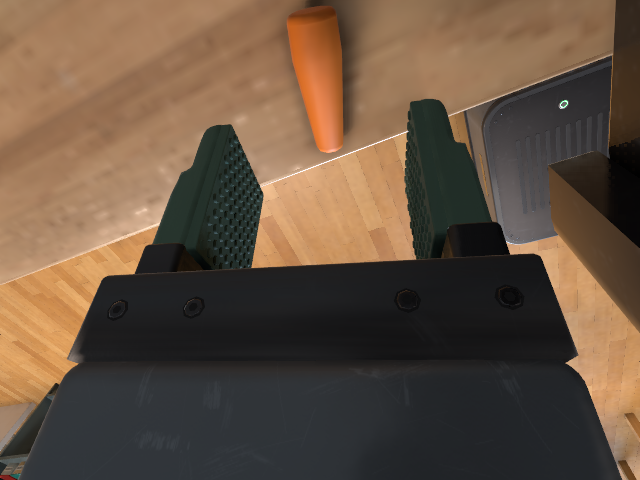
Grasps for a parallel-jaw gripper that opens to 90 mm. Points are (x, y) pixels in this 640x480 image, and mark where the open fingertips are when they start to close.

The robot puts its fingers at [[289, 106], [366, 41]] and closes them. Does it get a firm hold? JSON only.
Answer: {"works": true}

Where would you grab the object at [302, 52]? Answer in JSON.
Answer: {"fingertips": [[282, 87], [364, 81]]}

